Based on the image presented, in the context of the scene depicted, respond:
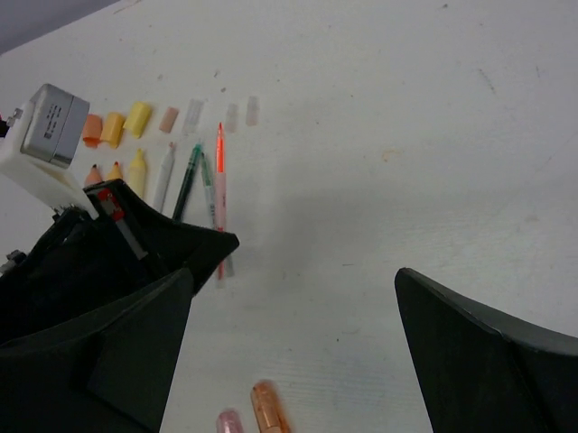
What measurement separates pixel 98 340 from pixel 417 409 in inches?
10.59

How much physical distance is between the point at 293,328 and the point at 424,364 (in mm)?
220

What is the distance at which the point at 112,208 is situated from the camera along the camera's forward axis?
0.21 metres

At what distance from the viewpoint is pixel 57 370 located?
66mm

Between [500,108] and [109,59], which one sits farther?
[109,59]

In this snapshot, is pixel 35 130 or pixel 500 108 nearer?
pixel 35 130

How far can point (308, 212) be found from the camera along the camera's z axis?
0.34 metres

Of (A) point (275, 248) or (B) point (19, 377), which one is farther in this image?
(A) point (275, 248)

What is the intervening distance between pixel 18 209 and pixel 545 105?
0.66 meters

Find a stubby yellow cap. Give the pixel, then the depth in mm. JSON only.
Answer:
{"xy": [136, 116], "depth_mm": 439}

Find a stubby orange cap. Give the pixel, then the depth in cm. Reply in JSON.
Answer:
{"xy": [92, 130], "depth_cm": 47.0}

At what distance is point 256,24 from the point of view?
1.367 ft

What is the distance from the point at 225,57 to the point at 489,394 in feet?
1.44

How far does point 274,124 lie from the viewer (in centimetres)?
37.9

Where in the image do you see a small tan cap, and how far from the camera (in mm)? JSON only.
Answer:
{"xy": [169, 118], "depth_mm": 431}

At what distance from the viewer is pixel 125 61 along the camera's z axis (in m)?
0.49

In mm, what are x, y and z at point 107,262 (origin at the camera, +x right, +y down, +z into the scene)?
(-112, 24, 210)

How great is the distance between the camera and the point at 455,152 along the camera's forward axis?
30.4 cm

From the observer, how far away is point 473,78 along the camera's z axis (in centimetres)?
31.1

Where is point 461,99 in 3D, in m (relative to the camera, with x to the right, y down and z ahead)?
(0.146, -0.108, 0.311)

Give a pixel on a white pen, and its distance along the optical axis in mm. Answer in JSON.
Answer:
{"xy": [164, 176], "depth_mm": 415}
